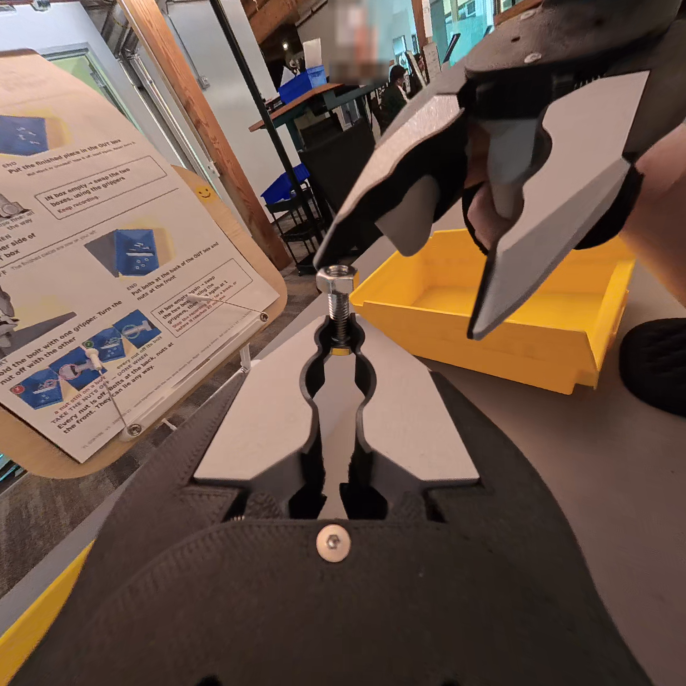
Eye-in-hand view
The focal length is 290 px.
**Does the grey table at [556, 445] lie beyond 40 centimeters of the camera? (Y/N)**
N.

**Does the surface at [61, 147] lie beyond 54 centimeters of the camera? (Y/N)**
N.

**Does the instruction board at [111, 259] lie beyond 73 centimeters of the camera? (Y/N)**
N.

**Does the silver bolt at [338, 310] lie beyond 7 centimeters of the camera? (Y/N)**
Y.

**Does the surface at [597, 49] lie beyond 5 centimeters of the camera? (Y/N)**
Y.

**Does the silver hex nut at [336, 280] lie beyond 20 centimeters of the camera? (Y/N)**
N.

